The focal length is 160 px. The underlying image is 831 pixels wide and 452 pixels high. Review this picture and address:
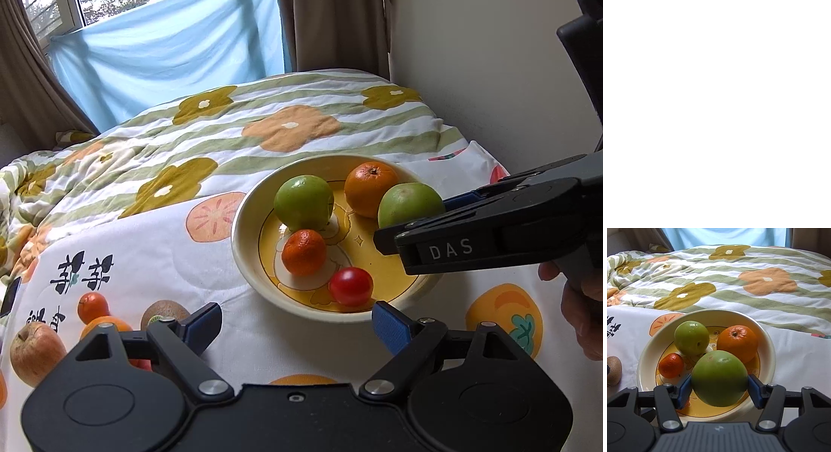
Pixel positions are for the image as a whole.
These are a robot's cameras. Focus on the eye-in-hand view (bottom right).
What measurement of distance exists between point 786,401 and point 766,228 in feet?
5.027

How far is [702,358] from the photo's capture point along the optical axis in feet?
0.442

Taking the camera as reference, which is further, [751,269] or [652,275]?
[652,275]

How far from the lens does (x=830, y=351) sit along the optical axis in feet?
0.730

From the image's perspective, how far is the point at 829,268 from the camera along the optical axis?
29.64 inches

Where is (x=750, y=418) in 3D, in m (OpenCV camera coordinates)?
(0.039, 0.099, 0.186)

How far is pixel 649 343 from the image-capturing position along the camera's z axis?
25.7 cm

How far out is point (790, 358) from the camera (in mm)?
236

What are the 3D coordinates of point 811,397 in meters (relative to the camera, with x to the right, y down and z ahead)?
(0.054, 0.034, 0.080)

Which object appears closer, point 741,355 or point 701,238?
point 741,355

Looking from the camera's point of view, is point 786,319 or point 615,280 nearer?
point 786,319

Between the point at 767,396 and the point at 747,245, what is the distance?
3.939 feet

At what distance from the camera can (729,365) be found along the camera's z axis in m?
0.123

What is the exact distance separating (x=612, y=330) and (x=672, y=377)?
0.269 meters

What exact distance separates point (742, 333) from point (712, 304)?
44.9cm

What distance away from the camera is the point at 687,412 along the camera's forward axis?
198mm

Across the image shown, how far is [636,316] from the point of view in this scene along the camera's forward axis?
0.387m
